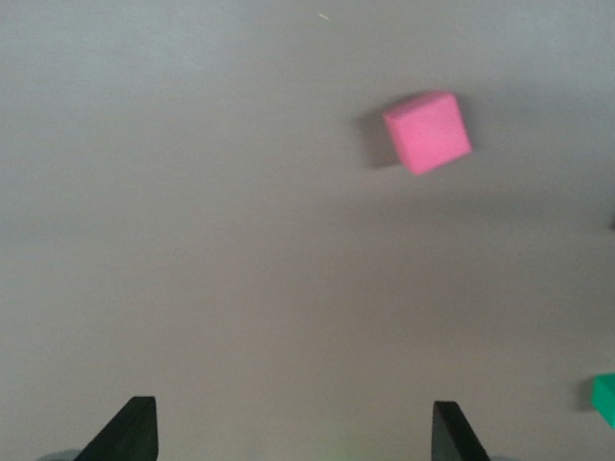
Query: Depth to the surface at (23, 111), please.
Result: 49.6 cm
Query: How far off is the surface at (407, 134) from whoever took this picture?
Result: 44.8 cm
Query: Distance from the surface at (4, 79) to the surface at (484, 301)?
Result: 58.5 cm
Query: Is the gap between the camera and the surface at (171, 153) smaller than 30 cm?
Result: no
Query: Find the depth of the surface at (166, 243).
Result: 54.5 cm
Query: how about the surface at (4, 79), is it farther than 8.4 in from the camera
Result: yes
